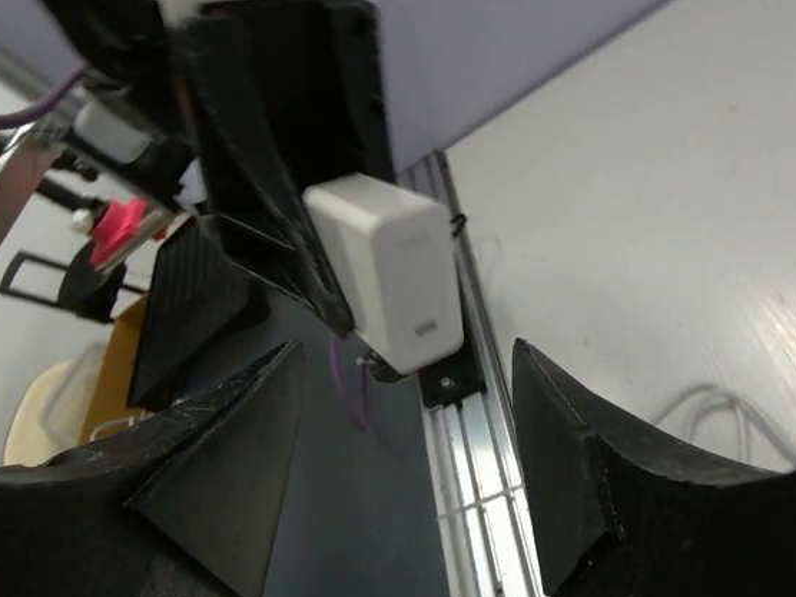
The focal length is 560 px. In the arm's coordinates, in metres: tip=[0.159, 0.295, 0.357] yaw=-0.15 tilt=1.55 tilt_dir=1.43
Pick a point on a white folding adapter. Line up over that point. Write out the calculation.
White folding adapter: at (384, 234)
Going straight down, the gripper lands at: (719, 575)
Gap right in the picture ≈ -0.005 m
Gap up in the picture ≈ 0.040 m
Picture right, in the arm's axes = (cos(yaw), sin(yaw)) = (cos(-0.15), sin(-0.15)) = (0.989, -0.149)
Picture up, in the arm's axes = (-sin(yaw), cos(yaw)) = (0.149, 0.989)
Move = gap right × picture right + gap up × picture up = -0.005 × (0.989, -0.149) + 0.040 × (0.149, 0.989) = (0.001, 0.040) m
New position = tip + move = (0.159, 0.295) + (0.001, 0.040) = (0.160, 0.335) m
Distance to move = √(0.001² + 0.040²) = 0.040 m
Lined up already (within 0.02 m)? 0.040 ≥ 0.02, so no
